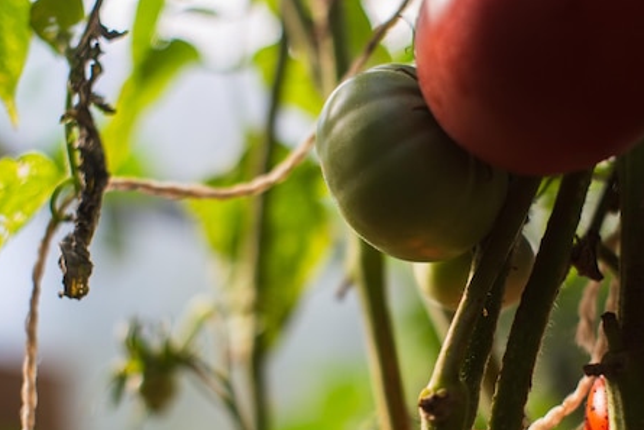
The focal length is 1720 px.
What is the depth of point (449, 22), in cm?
51.4
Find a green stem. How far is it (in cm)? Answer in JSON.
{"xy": [253, 317], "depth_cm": 102.7}
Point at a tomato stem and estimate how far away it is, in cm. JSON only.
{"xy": [382, 358], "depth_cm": 79.2}
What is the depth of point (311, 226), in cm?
107.5
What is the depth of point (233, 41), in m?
1.128
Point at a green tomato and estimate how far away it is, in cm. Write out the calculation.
Location: (403, 170)
Opposite edges: (336, 89), (468, 249)
Apparent span = √((468 − 336)² + (249 − 89)²) = 207 px
Actual span ≈ 6.7 cm
Depth = focal length × actual span / apparent span = 1720 × 6.7 / 207 = 55.7 cm
